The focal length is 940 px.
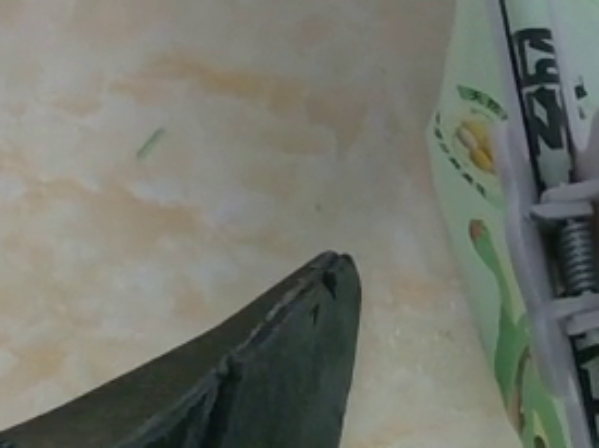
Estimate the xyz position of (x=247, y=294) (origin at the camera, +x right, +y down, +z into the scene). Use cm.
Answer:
(-1.6, 2.5, 35.1)

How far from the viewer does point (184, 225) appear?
34.7cm

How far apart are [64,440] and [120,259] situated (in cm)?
26.4

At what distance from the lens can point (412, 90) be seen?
33.7 centimetres

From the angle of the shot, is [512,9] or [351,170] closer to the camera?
[512,9]

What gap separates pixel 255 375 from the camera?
4.12 inches

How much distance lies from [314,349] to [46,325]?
0.241 m

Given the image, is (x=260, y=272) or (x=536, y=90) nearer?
(x=536, y=90)

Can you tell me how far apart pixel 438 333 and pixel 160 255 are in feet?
0.334

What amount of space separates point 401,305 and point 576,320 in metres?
0.200

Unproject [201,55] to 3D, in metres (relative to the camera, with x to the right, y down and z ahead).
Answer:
(-0.032, -0.058, 0.337)

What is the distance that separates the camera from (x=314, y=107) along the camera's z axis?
1.113 feet

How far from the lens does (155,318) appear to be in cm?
35.2

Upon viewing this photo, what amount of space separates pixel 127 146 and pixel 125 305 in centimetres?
5.5

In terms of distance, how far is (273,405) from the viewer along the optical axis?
0.360 feet

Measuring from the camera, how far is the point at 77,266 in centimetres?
34.9

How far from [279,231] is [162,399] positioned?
250 millimetres

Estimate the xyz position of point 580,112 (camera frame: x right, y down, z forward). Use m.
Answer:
(0.048, -0.019, 0.158)

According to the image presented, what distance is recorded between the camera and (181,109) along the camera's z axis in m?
0.340

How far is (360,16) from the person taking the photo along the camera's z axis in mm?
333
